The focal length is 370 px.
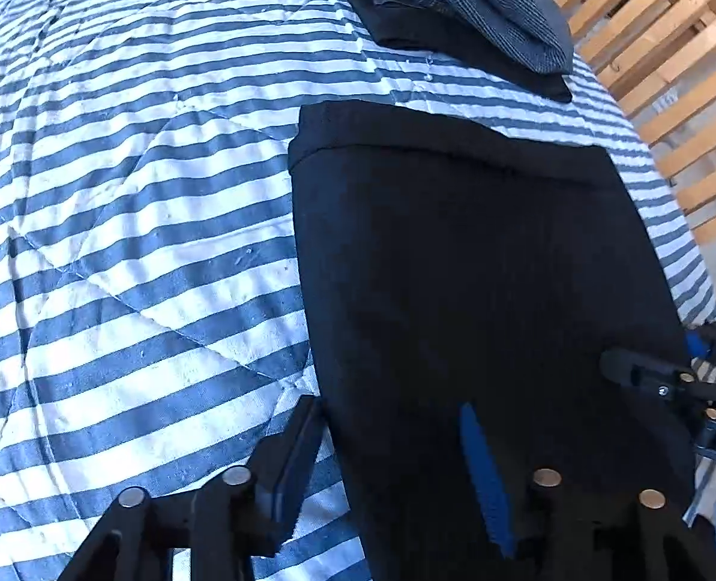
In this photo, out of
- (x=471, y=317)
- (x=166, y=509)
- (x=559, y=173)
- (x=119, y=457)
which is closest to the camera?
(x=166, y=509)

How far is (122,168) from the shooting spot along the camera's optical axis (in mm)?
131

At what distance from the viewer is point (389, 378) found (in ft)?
0.397

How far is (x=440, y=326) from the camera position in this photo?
0.134 metres

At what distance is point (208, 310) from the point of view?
4.90 inches

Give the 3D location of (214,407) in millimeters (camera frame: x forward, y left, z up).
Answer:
(117, 49, -39)

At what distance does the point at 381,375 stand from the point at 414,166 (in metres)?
0.089

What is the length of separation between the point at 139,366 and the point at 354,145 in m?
0.118

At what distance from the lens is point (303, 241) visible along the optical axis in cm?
13.6

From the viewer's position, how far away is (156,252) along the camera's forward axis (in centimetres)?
12.5

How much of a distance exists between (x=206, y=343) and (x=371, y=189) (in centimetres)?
8.4

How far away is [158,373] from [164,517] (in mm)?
61

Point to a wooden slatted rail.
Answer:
(690, 48)

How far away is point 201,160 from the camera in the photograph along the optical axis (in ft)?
0.463

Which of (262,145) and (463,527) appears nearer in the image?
(463,527)

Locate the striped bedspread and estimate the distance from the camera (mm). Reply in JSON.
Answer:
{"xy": [120, 198], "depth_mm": 127}

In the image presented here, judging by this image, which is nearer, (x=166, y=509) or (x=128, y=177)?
(x=166, y=509)

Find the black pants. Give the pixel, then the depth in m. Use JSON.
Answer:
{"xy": [467, 258], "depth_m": 0.149}

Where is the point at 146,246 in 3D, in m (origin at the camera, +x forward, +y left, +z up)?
(0.125, 0.080, 0.018)

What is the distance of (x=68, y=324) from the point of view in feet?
0.355
